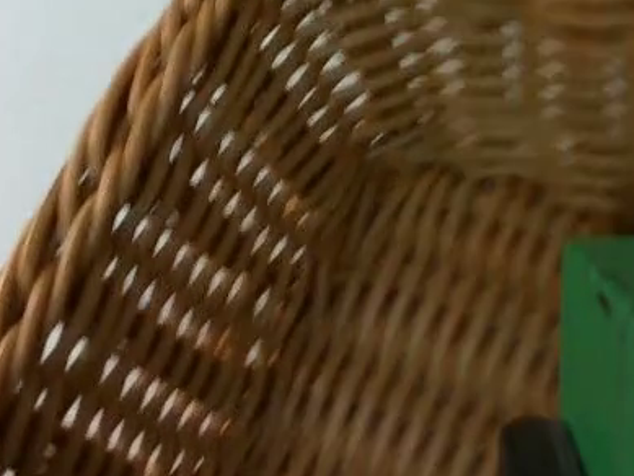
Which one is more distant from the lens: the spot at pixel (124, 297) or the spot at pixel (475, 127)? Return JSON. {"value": "spot at pixel (475, 127)"}
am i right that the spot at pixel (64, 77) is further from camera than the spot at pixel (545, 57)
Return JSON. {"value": true}
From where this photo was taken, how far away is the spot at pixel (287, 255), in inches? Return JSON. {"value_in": 8.4}
